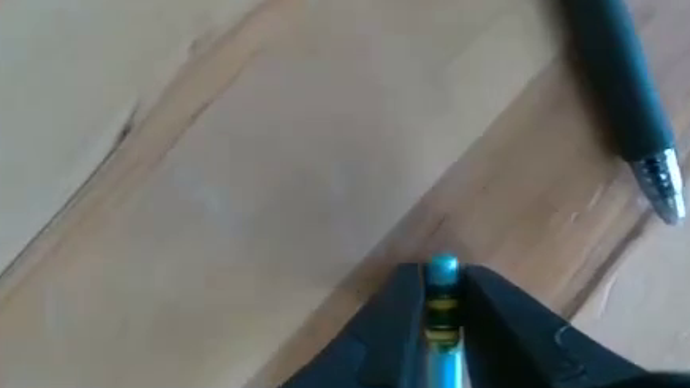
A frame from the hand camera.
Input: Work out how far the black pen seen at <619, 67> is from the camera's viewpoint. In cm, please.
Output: Roughly 8.5 cm
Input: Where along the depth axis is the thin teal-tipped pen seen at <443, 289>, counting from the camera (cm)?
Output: Roughly 8.9 cm
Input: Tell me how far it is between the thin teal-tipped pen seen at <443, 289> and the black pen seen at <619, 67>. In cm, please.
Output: Roughly 4.9 cm
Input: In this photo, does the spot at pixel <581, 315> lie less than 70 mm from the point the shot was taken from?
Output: No
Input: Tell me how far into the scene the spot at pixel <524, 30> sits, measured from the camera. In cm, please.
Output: Roughly 8.5 cm
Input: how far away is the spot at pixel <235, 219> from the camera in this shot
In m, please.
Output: Roughly 0.088 m
